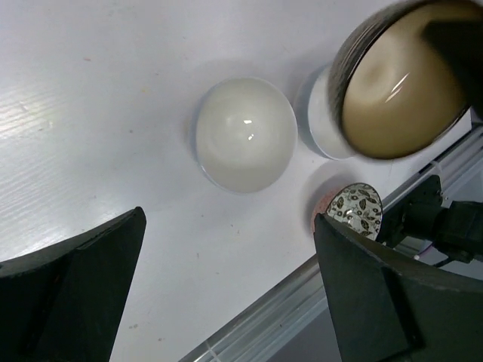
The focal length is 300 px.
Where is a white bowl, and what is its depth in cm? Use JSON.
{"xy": [245, 131], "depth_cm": 35.3}
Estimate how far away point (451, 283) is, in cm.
6.3
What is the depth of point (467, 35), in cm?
18.5
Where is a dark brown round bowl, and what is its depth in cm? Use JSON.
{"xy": [363, 38], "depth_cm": 17.3}
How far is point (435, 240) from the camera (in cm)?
46.0
